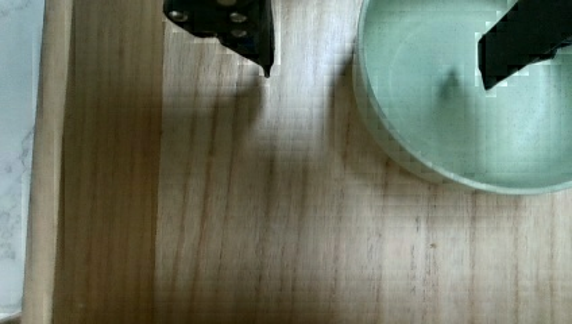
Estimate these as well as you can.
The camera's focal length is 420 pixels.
Does point (256, 72) sit beyond the 120 mm mark from the camera? Reply YES or NO. YES.
Next: depth of point (478, 19) minus depth of point (42, 174). 94 mm.
Find the distance between point (542, 111) and the camera. 200 mm.
please estimate depth for point (301, 301) 195 mm.
what depth is point (109, 42) at 149 mm.
I'd like the distance from the camera to point (89, 265). 136 mm.
